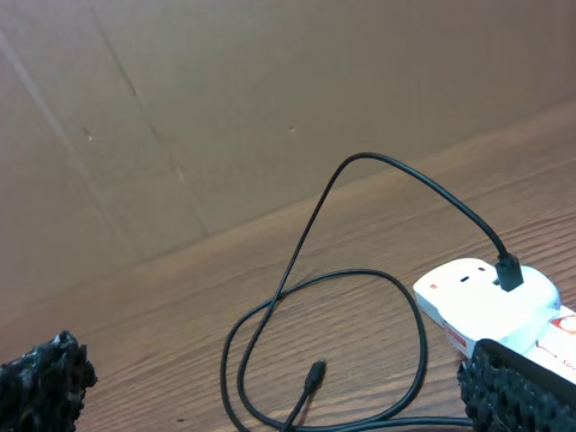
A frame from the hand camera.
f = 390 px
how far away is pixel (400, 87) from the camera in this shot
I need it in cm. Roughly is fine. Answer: 57 centimeters
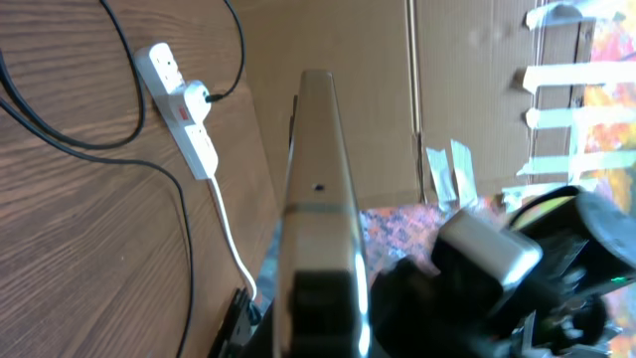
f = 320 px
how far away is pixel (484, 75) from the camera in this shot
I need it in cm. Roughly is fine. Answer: 82 centimeters
